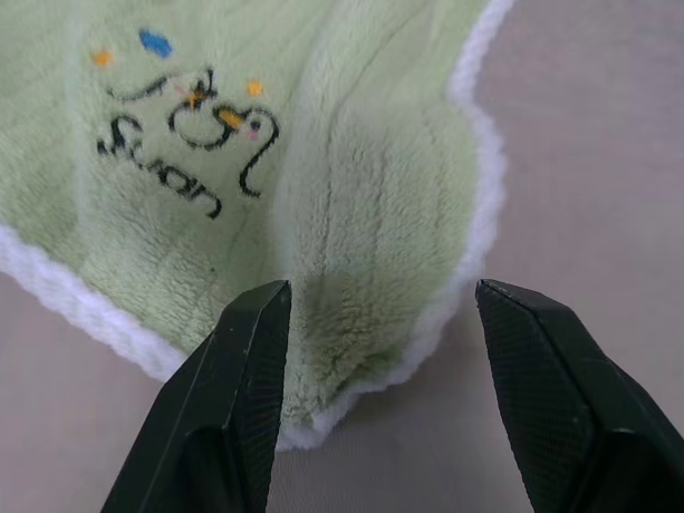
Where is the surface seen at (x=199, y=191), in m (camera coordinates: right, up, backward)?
(-0.041, 0.019, -0.128)

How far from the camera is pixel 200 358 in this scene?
0.228ft

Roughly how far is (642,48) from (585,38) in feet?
0.09

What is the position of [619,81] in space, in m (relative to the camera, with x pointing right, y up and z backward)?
(0.116, 0.073, -0.182)

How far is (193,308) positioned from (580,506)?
9.0cm

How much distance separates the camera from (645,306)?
0.455ft

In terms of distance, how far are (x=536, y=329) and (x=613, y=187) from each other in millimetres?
112

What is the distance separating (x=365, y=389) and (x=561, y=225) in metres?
0.09

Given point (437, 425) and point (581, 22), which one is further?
point (581, 22)

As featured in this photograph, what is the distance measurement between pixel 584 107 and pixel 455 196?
0.08m

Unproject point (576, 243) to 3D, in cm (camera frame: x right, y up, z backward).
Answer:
(7.7, 0.4, -14.3)

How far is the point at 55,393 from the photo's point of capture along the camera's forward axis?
0.12 meters

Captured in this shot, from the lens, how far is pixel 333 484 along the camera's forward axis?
10.8cm

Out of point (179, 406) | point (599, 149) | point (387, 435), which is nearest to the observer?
point (179, 406)

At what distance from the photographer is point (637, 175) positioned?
0.530 feet

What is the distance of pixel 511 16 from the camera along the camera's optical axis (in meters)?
0.19

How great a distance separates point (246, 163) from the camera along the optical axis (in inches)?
5.26

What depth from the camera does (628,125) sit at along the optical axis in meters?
0.17

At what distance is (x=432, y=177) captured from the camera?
0.428 feet

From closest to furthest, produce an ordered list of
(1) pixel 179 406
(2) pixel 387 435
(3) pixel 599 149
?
(1) pixel 179 406
(2) pixel 387 435
(3) pixel 599 149

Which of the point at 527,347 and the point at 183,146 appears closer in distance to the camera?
the point at 527,347

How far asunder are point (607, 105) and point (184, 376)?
18.7 centimetres
